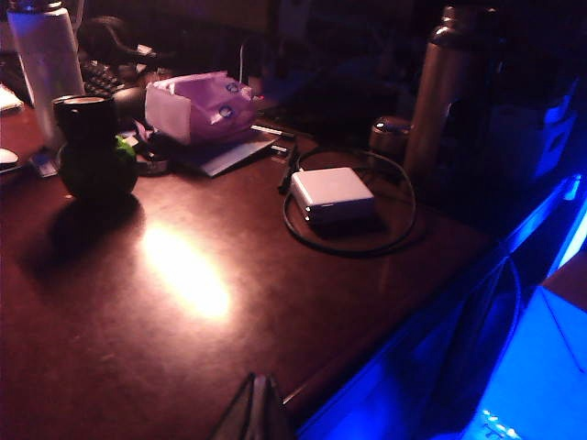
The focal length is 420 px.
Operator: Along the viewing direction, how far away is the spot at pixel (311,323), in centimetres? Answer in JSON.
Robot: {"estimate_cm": 34.1}
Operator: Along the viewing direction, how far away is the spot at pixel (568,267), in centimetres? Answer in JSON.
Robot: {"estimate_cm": 37.5}
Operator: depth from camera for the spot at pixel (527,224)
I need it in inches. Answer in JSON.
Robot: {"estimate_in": 20.7}
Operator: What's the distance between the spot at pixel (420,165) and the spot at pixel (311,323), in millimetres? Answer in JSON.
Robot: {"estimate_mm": 267}
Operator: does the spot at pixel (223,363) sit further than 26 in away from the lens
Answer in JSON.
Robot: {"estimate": false}
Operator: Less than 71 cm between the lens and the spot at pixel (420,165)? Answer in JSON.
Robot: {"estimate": true}
